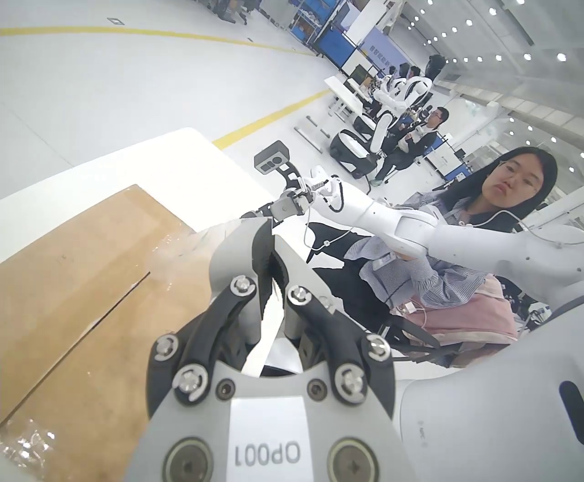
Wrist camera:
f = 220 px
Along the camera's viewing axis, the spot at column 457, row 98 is 5.809 m out.
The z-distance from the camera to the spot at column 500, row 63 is 4.788 m.
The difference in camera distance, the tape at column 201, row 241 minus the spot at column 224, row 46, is -2.730 m.
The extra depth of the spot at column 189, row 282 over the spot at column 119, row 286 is 0.050 m.
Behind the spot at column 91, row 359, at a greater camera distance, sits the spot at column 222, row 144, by 1.666 m.
